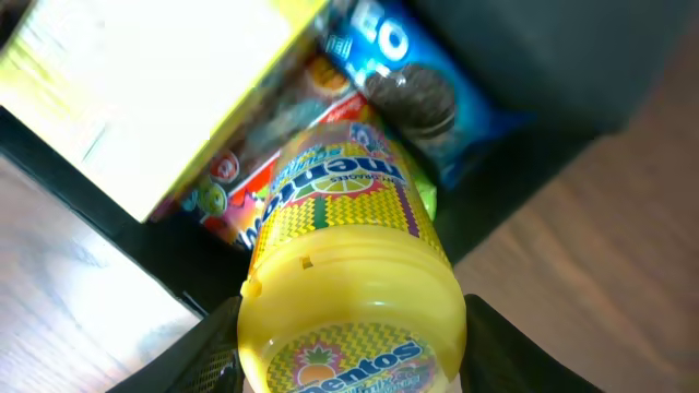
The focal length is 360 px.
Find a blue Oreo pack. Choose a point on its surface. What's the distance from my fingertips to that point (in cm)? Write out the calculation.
Where the fingertips would meet: at (345, 325), depth ≈ 9.5 cm
Blue Oreo pack: at (404, 72), depth ≈ 17.1 cm
Ahead = object depth - fingertip depth = 17.1 - 9.5 = 7.6 cm
Right of the fingertips ≈ 2.8 cm
Down from the fingertips ≈ -9.4 cm
Distance = √(ahead² + right² + down²) = √(7.6² + 2.8² + (-9.4)²) = 12.4 cm
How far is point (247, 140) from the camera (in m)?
0.195
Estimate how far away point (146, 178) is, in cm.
14.3
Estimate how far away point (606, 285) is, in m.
0.238
